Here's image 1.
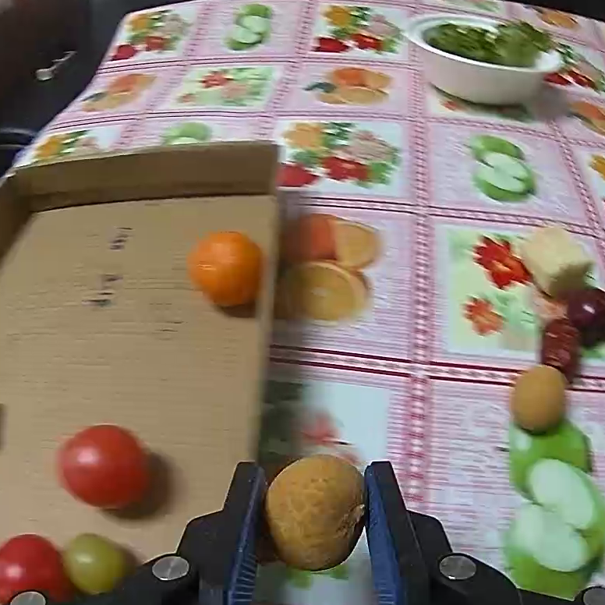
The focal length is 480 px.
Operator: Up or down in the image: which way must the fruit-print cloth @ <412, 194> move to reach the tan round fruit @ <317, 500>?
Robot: down
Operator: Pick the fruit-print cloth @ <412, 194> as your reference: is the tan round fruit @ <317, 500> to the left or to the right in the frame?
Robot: left
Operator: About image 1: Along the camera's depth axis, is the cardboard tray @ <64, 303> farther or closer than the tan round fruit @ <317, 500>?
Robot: farther
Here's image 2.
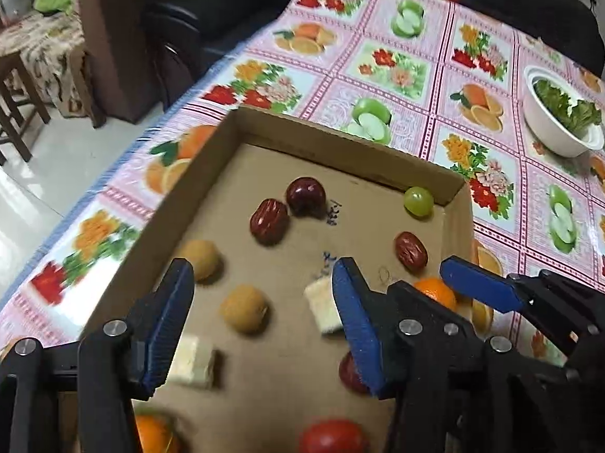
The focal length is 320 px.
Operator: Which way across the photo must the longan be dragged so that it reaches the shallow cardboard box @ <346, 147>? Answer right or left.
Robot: right
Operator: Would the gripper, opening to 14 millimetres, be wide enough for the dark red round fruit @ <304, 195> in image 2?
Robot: no
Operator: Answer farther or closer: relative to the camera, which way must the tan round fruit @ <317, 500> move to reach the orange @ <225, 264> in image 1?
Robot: farther
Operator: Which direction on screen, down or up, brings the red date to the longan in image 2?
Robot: down
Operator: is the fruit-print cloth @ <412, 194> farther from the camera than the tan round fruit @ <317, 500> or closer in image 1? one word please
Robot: farther
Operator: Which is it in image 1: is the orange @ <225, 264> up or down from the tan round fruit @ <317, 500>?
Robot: up
